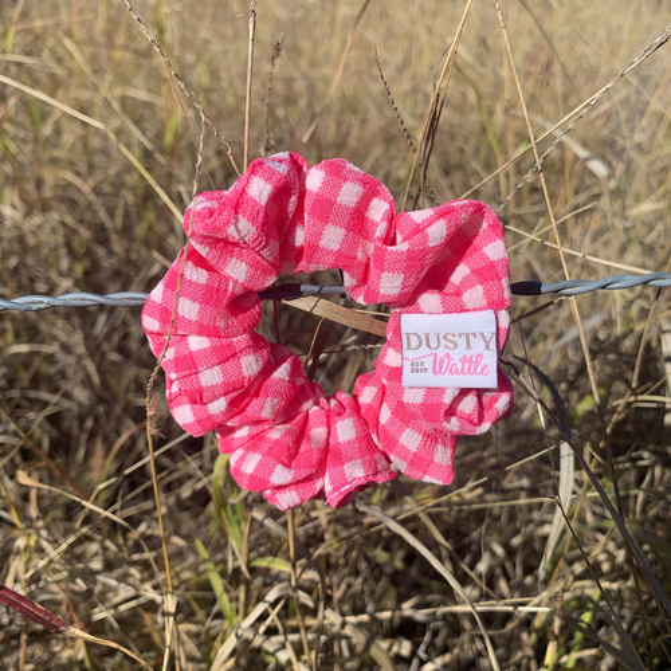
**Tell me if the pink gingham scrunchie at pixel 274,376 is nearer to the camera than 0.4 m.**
yes

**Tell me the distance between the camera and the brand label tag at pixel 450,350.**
around 0.202 m

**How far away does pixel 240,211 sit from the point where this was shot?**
around 0.188 m

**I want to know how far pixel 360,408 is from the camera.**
around 0.230 m

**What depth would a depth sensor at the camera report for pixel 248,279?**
around 0.200 m

